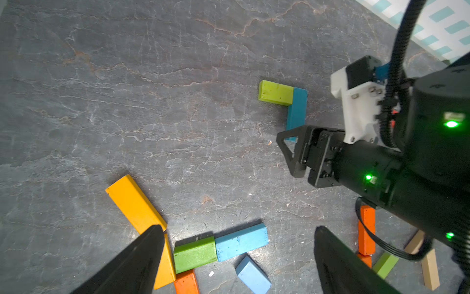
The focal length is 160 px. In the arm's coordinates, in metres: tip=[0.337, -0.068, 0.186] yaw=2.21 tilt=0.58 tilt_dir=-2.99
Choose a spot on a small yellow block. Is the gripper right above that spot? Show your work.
Small yellow block: at (276, 93)
Where the gripper would land: (205, 180)
Offset right in the picture ≈ 0.119 m
Offset up in the picture ≈ 0.136 m
Picture right, in the arm's axes = (cos(yaw), sin(yaw)) = (cos(2.21), sin(2.21)) = (-0.597, 0.803)
Picture up, in the arm's axes = (-sin(yaw), cos(yaw)) = (-0.803, -0.597)
Move = offset right · picture right + offset up · picture up = 0.119 · (-0.597, 0.803) + 0.136 · (-0.803, -0.597) = (-0.180, 0.014) m
Target = tip + move = (0.337, -0.068) + (-0.180, 0.014) = (0.157, -0.054) m
Distance to move = √((-0.180)² + 0.014²) = 0.181 m
Lined up (within 0.02 m)? 0.181 ≥ 0.02, so no
